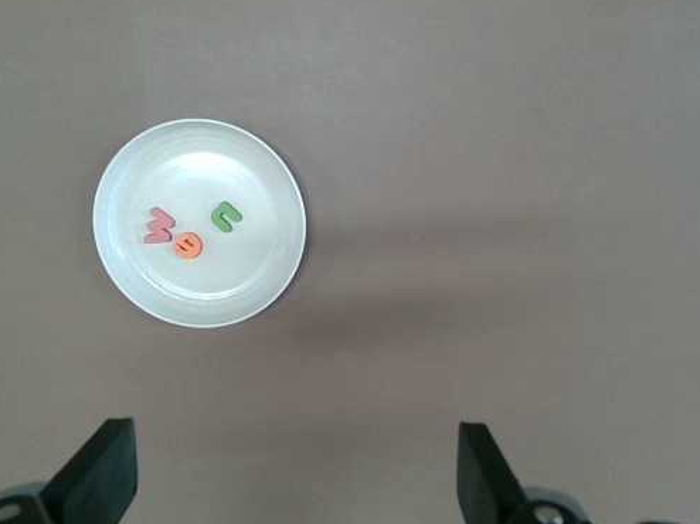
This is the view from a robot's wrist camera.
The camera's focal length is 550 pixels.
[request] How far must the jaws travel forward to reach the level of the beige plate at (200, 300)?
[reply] Looks like 14.8 in.
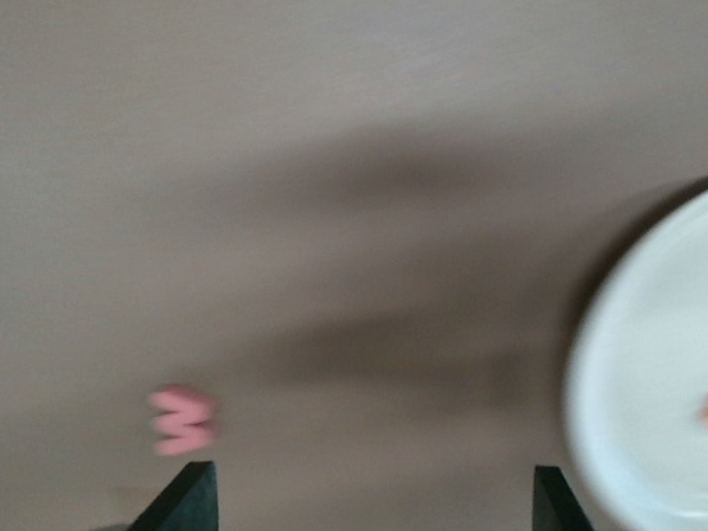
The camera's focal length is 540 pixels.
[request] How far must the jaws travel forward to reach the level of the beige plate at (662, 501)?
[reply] Looks like 3.7 in.
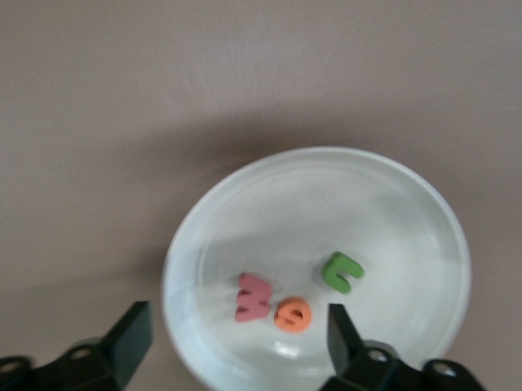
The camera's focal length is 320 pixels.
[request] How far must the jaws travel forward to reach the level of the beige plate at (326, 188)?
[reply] Looks like 2.1 in.
